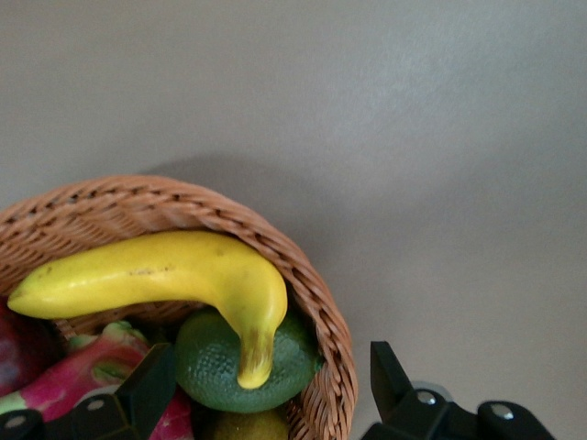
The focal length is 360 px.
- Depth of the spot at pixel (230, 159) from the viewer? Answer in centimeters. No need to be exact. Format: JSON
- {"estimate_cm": 25}
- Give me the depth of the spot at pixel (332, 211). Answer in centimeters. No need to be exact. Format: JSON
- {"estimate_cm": 25}
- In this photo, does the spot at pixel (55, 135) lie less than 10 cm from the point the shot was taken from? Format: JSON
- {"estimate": false}
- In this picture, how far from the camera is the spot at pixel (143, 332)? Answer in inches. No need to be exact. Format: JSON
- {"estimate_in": 9}
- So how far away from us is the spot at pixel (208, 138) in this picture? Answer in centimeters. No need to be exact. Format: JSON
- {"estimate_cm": 25}
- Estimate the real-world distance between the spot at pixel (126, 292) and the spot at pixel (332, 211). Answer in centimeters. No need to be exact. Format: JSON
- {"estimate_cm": 14}
